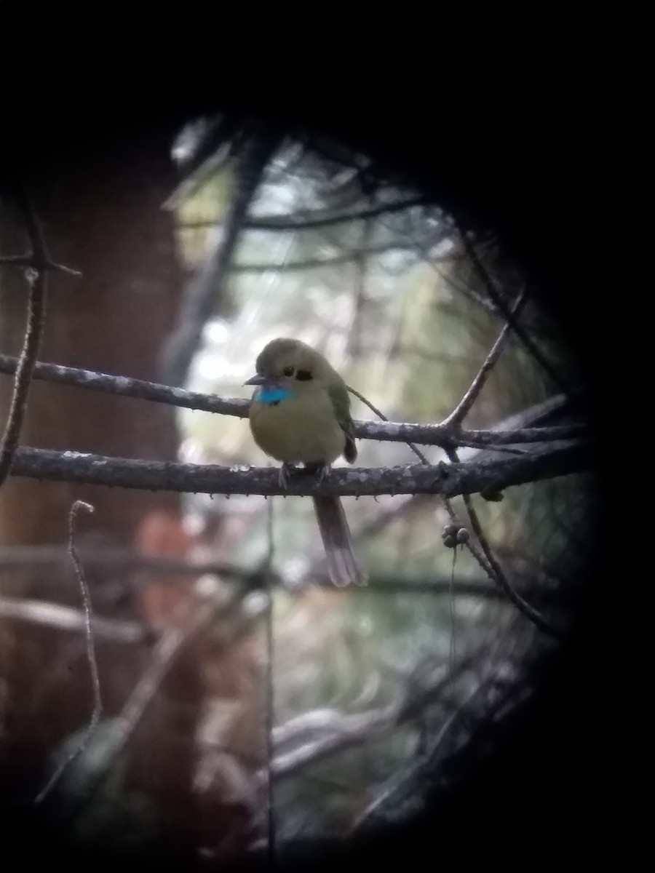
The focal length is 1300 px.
### What's the z-distance of the thin twig at pixel (270, 691) from the camera, in m?
1.261 meters.

### how far is it the bare branch at pixel (300, 484) to the thin twig at pixel (270, 691)
(Unit: m)
0.274 meters.

### Checking: how far is the spot at (541, 516) from the spot at (634, 741), in m?
0.213 meters.

### How far from the camera would you say the bare branch at pixel (300, 484) is, in m?
1.086 meters.

### From this vantage point, how far off is the spot at (541, 516), in m?
1.177 meters.

### Compute the norm of the vector from the spot at (415, 208) to the spot at (94, 53). (Unit: m)
0.298 meters.

### Would you say the spot at (415, 208) lies more than 1.8 meters from where the camera is? (yes/no)
No.

